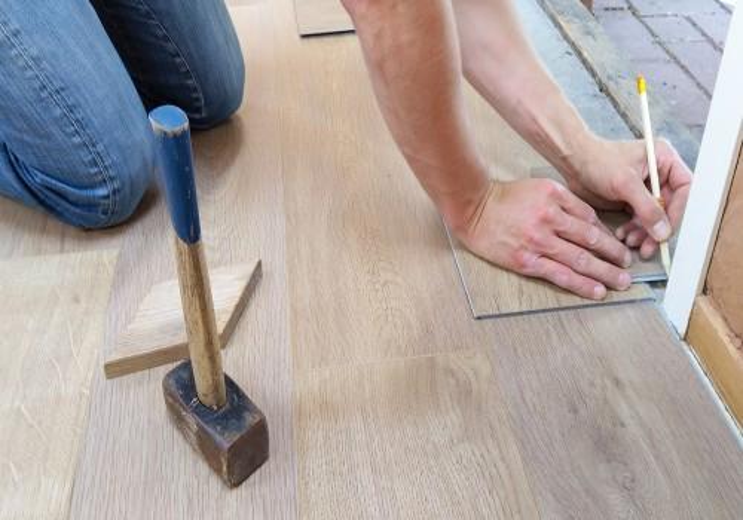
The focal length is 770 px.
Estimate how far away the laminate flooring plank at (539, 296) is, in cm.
111.5
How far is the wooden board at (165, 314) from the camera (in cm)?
107.2
